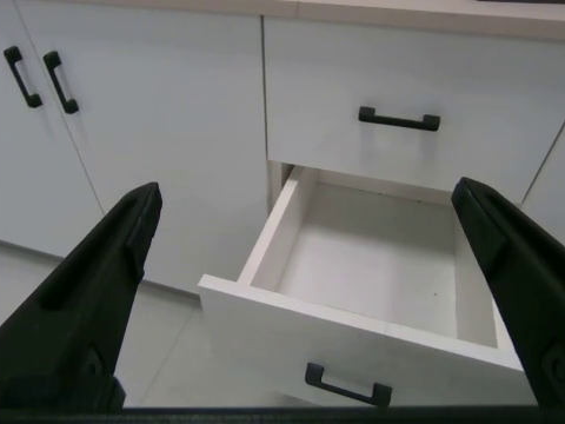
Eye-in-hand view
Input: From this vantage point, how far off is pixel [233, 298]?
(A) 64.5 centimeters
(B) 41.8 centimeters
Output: (B)
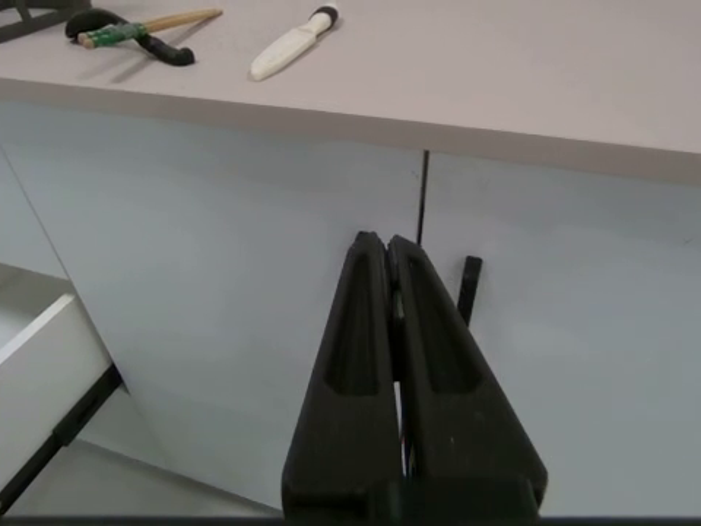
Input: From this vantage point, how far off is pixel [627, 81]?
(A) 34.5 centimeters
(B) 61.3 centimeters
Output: (A)
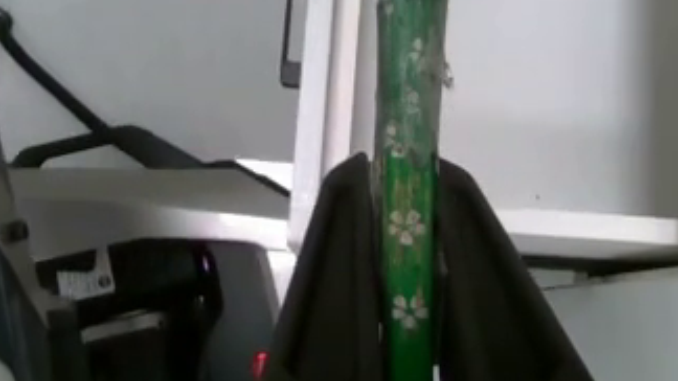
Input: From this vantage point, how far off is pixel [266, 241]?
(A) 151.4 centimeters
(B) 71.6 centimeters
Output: (B)
